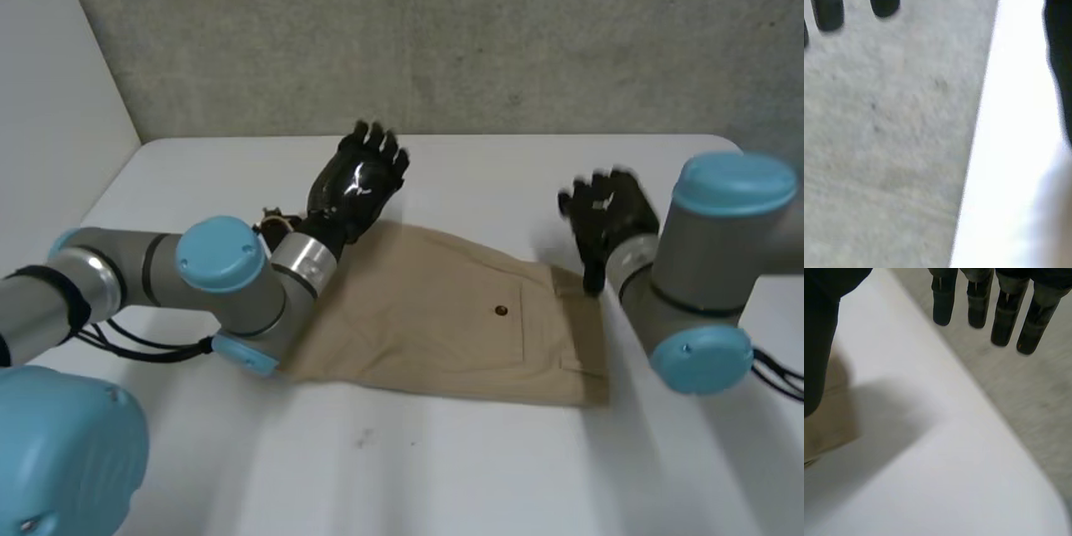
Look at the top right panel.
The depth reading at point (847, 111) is 535 millimetres.
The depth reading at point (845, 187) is 491 millimetres.
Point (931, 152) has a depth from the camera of 549 millimetres.
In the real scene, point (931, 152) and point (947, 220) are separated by 104 millimetres, point to point.
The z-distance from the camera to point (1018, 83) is 458 millimetres.
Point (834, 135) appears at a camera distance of 514 millimetres.
